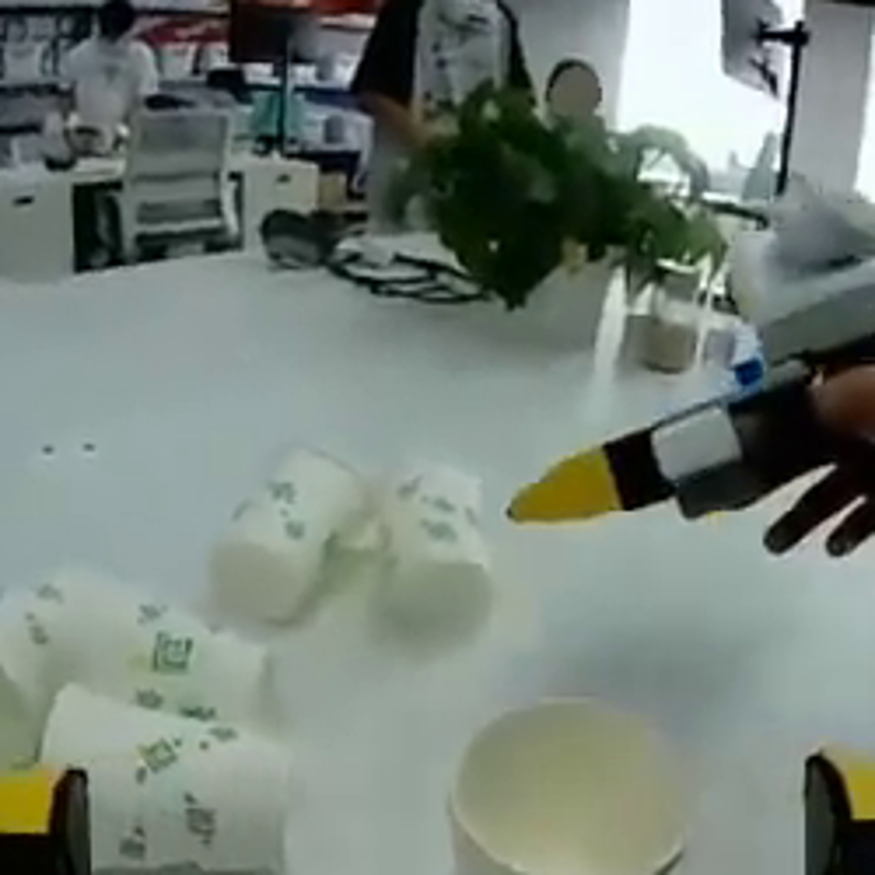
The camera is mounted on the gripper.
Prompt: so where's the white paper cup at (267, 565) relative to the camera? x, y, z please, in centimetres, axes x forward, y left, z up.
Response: (36.1, 8.9, -7.2)

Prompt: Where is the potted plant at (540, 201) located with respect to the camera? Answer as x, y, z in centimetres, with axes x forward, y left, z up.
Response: (74.4, -10.1, 23.1)

